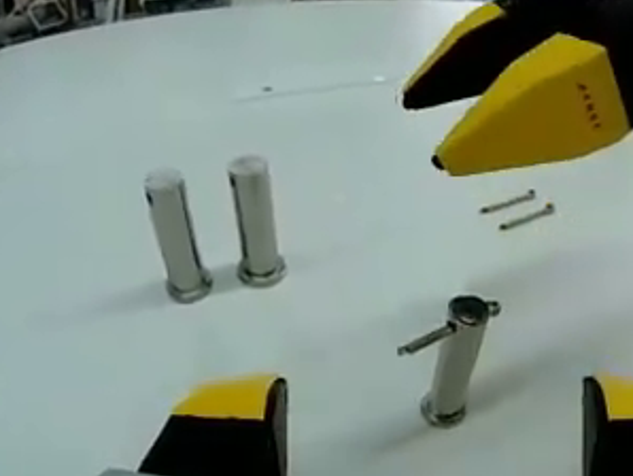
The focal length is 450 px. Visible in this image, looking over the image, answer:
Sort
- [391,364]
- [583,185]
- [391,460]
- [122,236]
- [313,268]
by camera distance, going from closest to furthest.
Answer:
[391,460] < [391,364] < [313,268] < [122,236] < [583,185]

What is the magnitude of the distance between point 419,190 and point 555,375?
164mm

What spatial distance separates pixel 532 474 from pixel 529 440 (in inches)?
0.64

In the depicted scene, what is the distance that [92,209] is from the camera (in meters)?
0.29

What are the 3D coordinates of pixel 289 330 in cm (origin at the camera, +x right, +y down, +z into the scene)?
(-1.4, 4.4, 21.1)

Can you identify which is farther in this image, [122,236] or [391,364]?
[122,236]

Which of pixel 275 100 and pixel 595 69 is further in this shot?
pixel 275 100

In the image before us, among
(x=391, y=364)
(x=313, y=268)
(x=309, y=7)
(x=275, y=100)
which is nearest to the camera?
(x=391, y=364)

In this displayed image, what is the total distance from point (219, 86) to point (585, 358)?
17.39 inches

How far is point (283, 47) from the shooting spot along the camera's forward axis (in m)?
0.61

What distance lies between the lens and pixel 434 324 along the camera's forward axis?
0.691 ft

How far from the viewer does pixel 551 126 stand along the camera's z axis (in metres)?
0.10

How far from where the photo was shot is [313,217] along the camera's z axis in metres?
0.28

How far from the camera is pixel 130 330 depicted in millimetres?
210

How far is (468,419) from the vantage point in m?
0.17

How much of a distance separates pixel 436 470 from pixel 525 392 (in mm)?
56

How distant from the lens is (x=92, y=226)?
27.6 cm

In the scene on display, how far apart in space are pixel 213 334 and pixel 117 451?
7.5cm

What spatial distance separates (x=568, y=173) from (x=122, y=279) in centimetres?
33.7

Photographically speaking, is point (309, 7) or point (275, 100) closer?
point (275, 100)

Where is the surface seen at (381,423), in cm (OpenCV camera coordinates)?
(2.3, 7.6, 17.0)

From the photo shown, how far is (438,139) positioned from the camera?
37.0cm

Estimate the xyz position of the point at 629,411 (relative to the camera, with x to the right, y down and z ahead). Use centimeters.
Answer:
(6.3, 4.0, 7.3)
